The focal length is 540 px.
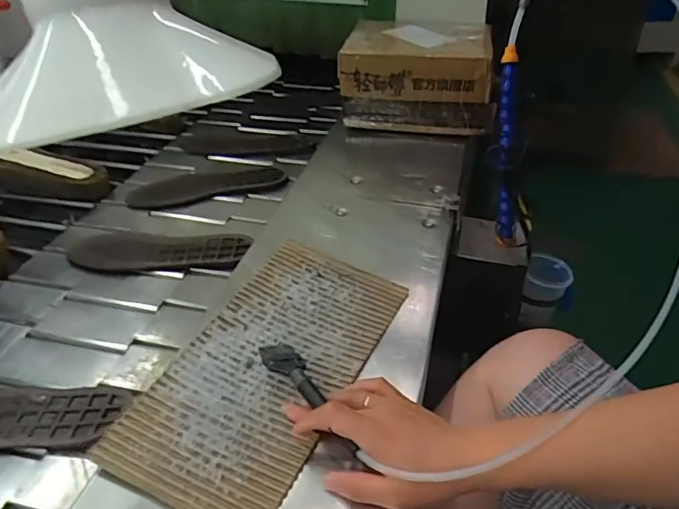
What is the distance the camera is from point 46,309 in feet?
2.269

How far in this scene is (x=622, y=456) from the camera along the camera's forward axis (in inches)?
14.77

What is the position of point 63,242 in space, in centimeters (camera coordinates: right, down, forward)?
(-38.9, -1.9, 80.3)

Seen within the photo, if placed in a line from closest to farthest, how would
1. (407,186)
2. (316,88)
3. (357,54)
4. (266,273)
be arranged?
(266,273), (407,186), (357,54), (316,88)

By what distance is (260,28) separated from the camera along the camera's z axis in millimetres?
1156

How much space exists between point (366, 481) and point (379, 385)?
0.084m

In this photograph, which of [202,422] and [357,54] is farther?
[357,54]

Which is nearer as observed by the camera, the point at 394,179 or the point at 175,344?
the point at 175,344

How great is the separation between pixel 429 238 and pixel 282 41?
0.672 meters

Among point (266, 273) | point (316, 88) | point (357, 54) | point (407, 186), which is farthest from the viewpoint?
point (316, 88)

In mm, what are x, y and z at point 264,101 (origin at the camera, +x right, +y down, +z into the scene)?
(-164, -343, 1213)

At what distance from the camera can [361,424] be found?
1.423 ft

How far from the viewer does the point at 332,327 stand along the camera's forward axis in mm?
577

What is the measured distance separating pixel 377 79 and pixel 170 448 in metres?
0.667

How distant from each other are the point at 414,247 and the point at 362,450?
0.326 meters

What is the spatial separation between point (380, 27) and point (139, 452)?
2.731ft

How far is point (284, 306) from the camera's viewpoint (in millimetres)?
593

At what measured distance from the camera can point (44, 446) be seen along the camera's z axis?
0.531 m

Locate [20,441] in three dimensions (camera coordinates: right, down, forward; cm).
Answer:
(-29.1, 17.1, 53.3)

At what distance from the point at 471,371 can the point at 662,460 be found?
9.27 inches

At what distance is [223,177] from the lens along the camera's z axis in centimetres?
93.6

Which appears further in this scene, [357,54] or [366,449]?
[357,54]

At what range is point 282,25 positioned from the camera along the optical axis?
113.9 centimetres
